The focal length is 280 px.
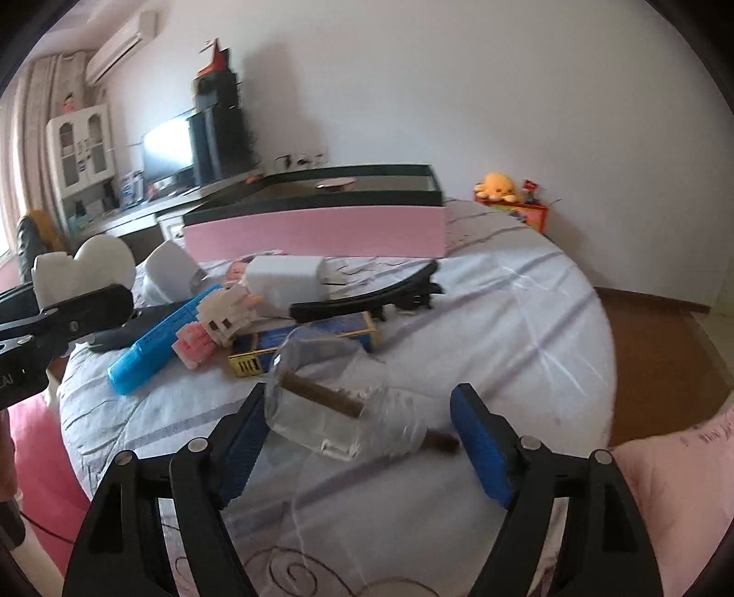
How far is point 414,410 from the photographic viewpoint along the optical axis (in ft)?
0.327

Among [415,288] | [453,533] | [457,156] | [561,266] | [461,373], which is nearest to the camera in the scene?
[453,533]

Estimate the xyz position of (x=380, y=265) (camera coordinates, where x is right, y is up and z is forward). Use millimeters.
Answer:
(16, 41, 229)

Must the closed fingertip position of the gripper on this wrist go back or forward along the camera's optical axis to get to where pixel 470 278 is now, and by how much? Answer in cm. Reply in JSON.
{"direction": "forward", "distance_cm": 6.7}

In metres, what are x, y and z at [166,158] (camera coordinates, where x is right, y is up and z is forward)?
(-1.132, 0.913, 1.169)

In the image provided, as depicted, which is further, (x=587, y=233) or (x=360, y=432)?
(x=587, y=233)

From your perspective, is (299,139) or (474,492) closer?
(474,492)

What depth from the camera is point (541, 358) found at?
126 millimetres

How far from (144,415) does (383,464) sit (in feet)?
0.408

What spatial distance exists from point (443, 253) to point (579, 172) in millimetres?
1466

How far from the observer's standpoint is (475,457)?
80 millimetres

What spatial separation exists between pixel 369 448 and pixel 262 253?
7.20 inches

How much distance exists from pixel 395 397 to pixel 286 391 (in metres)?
0.042

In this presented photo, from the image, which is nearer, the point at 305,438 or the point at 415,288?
the point at 305,438

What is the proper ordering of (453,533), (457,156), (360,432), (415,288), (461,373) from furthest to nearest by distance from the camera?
(457,156) > (415,288) > (461,373) > (360,432) > (453,533)

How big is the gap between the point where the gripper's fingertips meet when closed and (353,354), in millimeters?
19

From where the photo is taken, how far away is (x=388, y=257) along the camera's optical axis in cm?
24.2

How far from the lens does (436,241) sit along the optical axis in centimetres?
22.7

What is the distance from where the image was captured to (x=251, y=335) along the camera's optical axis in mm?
145

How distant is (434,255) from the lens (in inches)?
9.23

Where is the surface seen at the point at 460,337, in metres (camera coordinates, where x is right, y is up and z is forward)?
(0.054, -0.012, 0.146)

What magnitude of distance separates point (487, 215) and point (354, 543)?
375 millimetres

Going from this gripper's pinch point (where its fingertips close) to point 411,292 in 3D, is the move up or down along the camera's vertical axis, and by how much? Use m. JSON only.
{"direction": "up", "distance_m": 0.050}

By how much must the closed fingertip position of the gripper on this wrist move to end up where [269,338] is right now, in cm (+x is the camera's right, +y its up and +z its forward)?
(-4.9, 2.4, 1.3)

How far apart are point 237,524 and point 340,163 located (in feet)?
4.719

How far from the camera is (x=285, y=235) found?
0.248 m

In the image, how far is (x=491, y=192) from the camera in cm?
103.2
